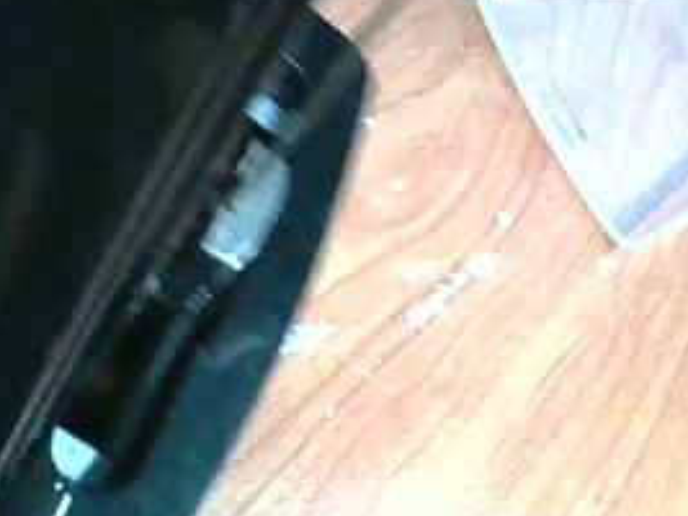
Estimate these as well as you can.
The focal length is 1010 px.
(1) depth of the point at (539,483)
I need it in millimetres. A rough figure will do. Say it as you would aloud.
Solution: Two hundred ten millimetres.
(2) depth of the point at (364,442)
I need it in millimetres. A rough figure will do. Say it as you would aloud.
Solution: One hundred eighty-nine millimetres.
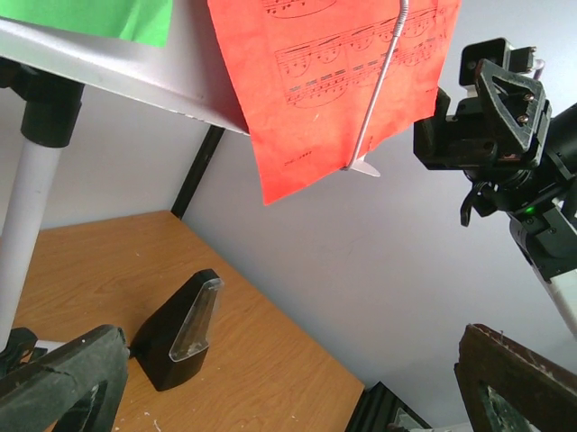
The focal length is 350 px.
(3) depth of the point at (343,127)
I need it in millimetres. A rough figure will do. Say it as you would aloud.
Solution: Two hundred ten millimetres.
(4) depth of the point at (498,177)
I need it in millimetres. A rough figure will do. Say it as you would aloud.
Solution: Three hundred forty-three millimetres.
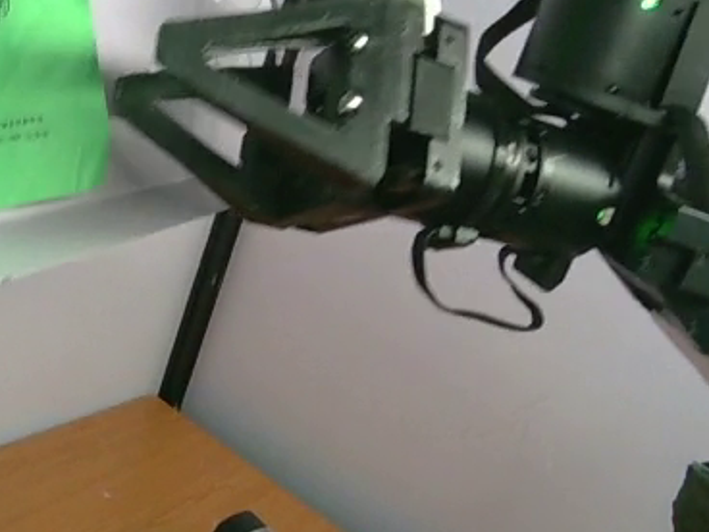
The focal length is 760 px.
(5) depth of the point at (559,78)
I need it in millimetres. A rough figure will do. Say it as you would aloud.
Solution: Three hundred one millimetres.
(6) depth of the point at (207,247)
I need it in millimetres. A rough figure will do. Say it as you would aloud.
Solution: One thousand sixty-two millimetres.
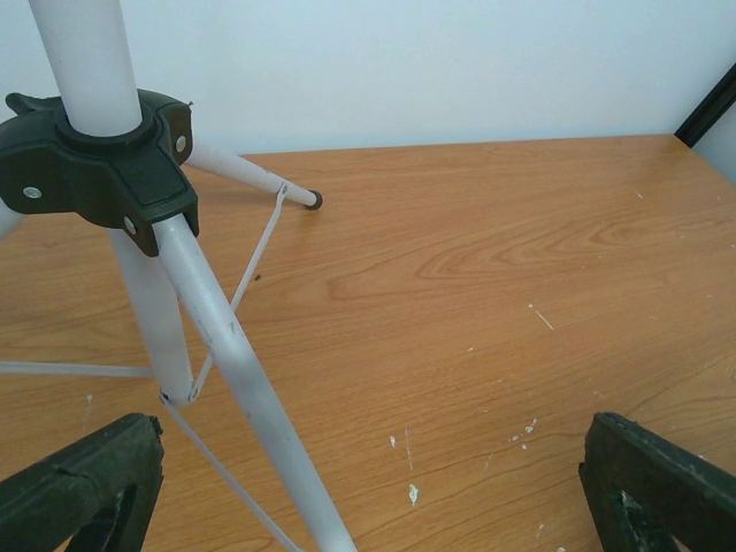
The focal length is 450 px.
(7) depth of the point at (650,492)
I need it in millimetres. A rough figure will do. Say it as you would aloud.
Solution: Seventy-two millimetres.
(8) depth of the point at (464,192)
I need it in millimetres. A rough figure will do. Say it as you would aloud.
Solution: Five hundred thirty-nine millimetres.
